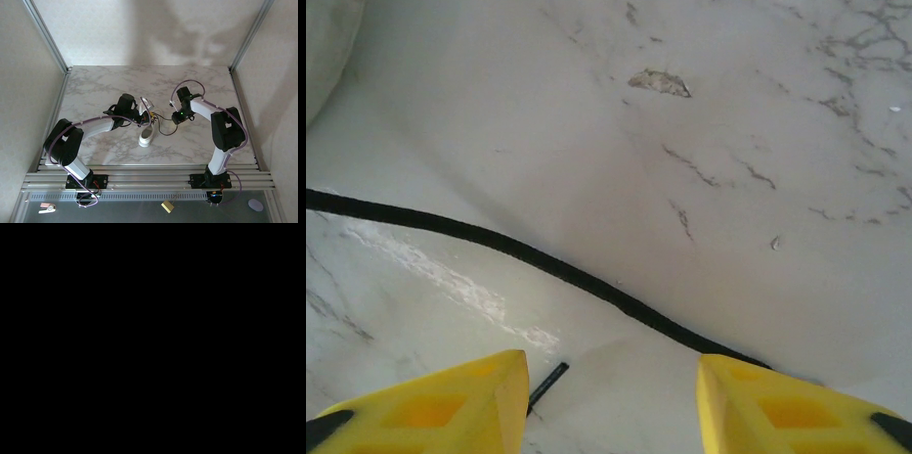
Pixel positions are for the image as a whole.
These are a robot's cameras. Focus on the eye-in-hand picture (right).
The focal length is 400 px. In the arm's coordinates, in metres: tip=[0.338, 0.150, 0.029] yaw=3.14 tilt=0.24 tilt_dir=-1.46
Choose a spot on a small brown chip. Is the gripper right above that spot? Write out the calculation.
Small brown chip: at (659, 82)
Where the gripper would land: (615, 335)
Gap right in the picture ≈ 0.010 m
Gap up in the picture ≈ 0.066 m
Picture right, in the arm's axes = (cos(yaw), sin(yaw)) = (cos(3.14), sin(3.14)) = (-1.000, 0.002)
Picture up, in the arm's axes = (-sin(yaw), cos(yaw)) = (-0.002, -1.000)
Move = gap right × picture right + gap up × picture up = 0.010 × (-1.000, 0.002) + 0.066 × (-0.002, -1.000) = (-0.010, -0.066) m
New position = tip + move = (0.338, 0.150) + (-0.010, -0.066) = (0.328, 0.084) m
Distance to move = √((-0.010)² + (-0.066)²) = 0.067 m
Lined up (within 0.02 m)? 0.067 ≥ 0.02, so no
